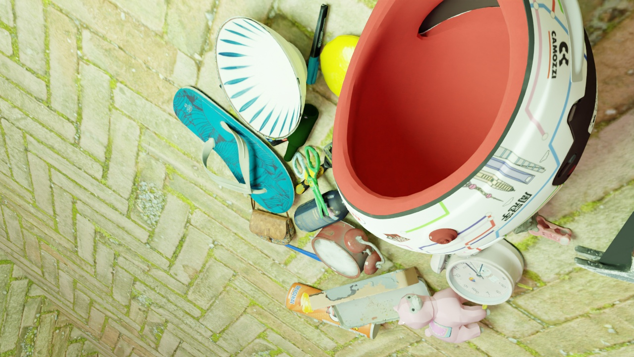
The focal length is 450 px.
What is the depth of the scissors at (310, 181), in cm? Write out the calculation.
Edge pixels: (308, 145), (320, 218)
Real size across the view ≈ 12.6 cm
Size in pixels = √((320 - 308)² + (218 - 145)²) = 74 px
Distance from the camera = focal length × real size / size in pixels = 450 × 12.6 / 74 = 76.6 cm
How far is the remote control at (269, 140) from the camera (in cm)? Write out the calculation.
Edge pixels: (219, 85), (287, 141)
Real size across the view ≈ 14.8 cm
Size in pixels = √((287 - 219)² + (141 - 85)²) = 88 px
Distance from the camera = focal length × real size / size in pixels = 450 × 14.8 / 88 = 75.7 cm
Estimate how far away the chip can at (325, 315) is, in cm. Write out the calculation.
Edge pixels: (287, 292), (379, 327)
Real size across the view ≈ 22.0 cm
Size in pixels = √((379 - 287)² + (327 - 292)²) = 98 px
Distance from the camera = focal length × real size / size in pixels = 450 × 22.0 / 98 = 101.0 cm
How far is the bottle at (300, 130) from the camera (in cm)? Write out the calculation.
Edge pixels: (314, 106), (285, 161)
Real size across the view ≈ 10.2 cm
Size in pixels = √((314 - 285)² + (161 - 106)²) = 62 px
Distance from the camera = focal length × real size / size in pixels = 450 × 10.2 / 62 = 74.0 cm
